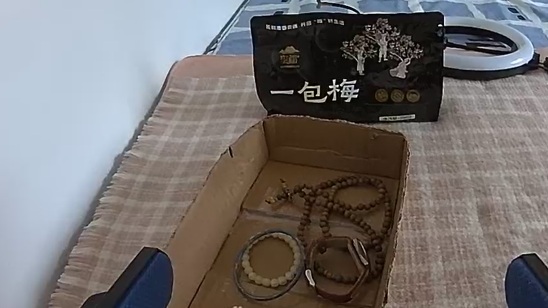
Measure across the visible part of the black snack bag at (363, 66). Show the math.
Actual span ~ 23.2 cm
Opposite edges: (254, 67), (442, 66)
Span in the image = sqrt((442 - 254)**2 + (67 - 66)**2) = 188 px
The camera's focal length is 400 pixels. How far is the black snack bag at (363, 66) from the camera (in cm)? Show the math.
Distance from the camera = focal length * actual span / span in the image = 400 * 23.2 / 188 = 49.4 cm
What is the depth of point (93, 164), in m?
0.441
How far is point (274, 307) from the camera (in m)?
0.315
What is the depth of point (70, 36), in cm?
39.2
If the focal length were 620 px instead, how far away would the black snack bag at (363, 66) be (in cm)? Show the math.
Distance from the camera = focal length * actual span / span in the image = 620 * 23.2 / 188 = 76.5 cm
